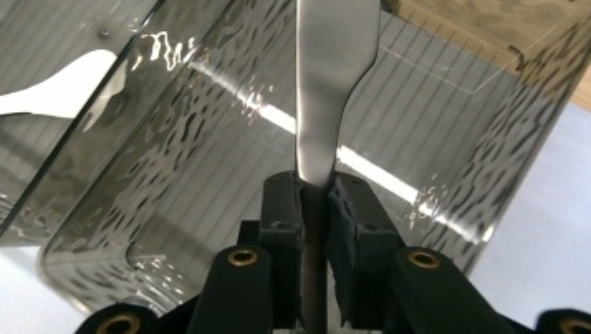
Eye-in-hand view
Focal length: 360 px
**Out of pixel 492,275 and the knife located at 335,60, which one is the farther away?**
Pixel 492,275.

**Out of pixel 52,205 and pixel 189,166, which one is the farther away?**
Pixel 189,166.

**Out of pixel 517,23 and pixel 52,156, which one is the farther away?**
Pixel 517,23.

**Depth of pixel 565,151 from the viewer? Give it in inches. No need to be exact.**
~9 inches.

**Has pixel 232,55 got more than 3.6 inches of space between it and the camera? Answer yes or no.**
Yes.

